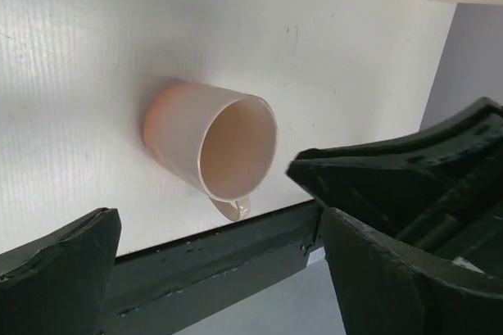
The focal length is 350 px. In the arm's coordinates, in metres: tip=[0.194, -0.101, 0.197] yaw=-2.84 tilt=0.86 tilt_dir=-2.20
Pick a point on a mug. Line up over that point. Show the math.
Mug: at (231, 135)
Going straight down, the gripper lands at: (65, 129)
Error right in the image ≈ 0.130 m
Error up in the image ≈ -0.022 m
Image right, in the arm's axes = (cos(yaw), sin(yaw)) = (cos(-2.84), sin(-2.84)) = (-0.955, -0.297)
Image up, in the arm's axes = (-sin(yaw), cos(yaw)) = (0.297, -0.955)
Move = error right × image right + error up × image up = 0.130 × (-0.955, -0.297) + (-0.022) × (0.297, -0.955) = (-0.131, -0.018) m
Goal = tip + move = (0.194, -0.101) + (-0.131, -0.018) = (0.063, -0.119) m
Length of the move = √((-0.131)² + (-0.018)²) = 0.132 m
Lined up already (within 0.02 m)? 0.132 ≥ 0.02, so no
